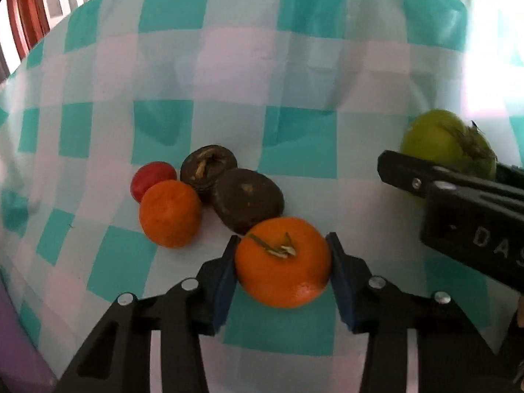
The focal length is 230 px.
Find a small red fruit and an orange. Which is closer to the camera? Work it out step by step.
Small red fruit: pixel (157, 171), depth ≈ 13.4 cm
Orange: pixel (282, 259), depth ≈ 9.0 cm
Compare the depths: 9.0 < 13.4
Closer: orange
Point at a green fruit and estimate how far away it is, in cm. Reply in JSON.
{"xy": [474, 153], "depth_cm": 8.9}
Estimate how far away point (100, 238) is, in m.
0.130
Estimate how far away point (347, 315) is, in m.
0.070
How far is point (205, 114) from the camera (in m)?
0.155
